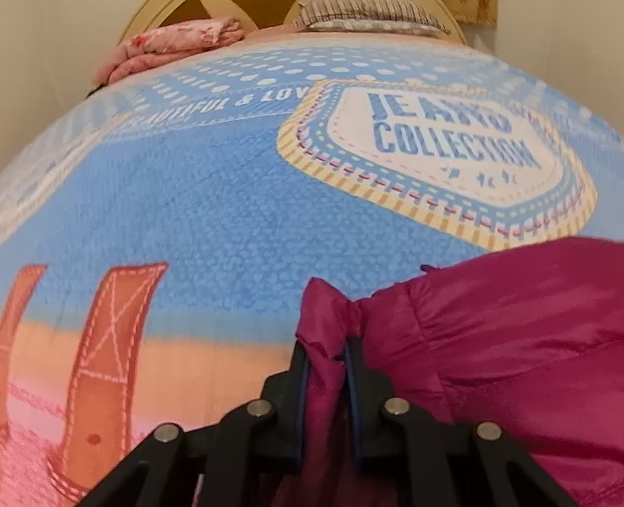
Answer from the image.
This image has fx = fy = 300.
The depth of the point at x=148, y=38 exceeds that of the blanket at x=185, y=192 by 536 mm.
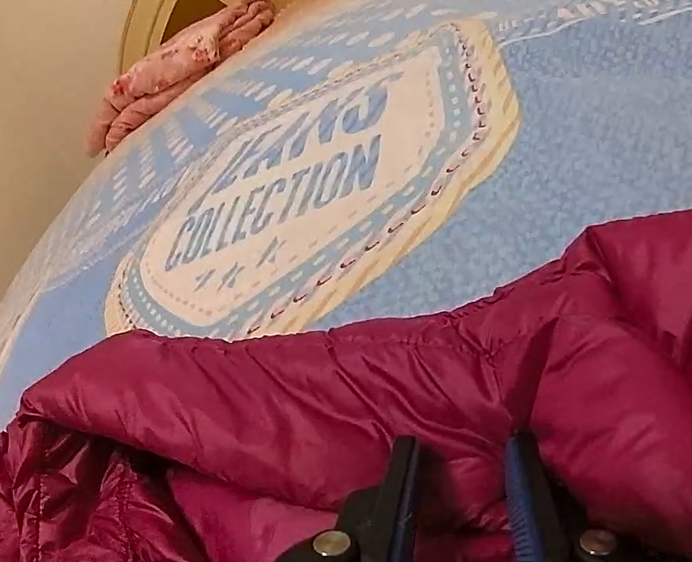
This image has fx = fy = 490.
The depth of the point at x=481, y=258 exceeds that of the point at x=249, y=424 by 28 mm.
